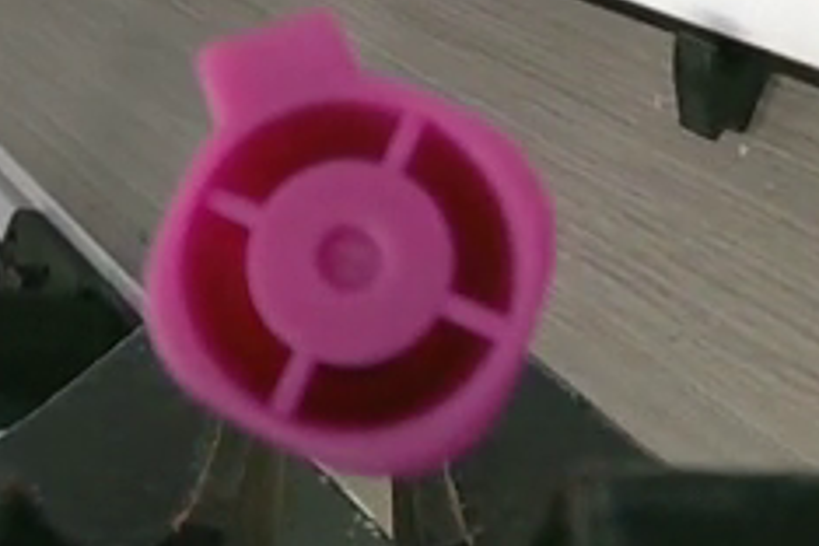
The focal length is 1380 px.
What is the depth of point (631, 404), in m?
0.40
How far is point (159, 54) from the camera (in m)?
0.63
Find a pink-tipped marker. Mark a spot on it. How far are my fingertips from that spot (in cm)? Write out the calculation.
Where the fingertips would meet: at (339, 248), depth ~ 14.9 cm
Pink-tipped marker: at (348, 278), depth ~ 6.7 cm
Forward = object depth - fingertip depth = 6.7 - 14.9 = -8.2 cm
Right of the fingertips ~ 0.2 cm
Down from the fingertips ~ -0.8 cm
Straight-line distance = sqrt(forward**2 + right**2 + down**2) = sqrt((-8.2)**2 + 0.2**2 + (-0.8)**2) = 8.2 cm
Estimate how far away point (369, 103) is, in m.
0.07
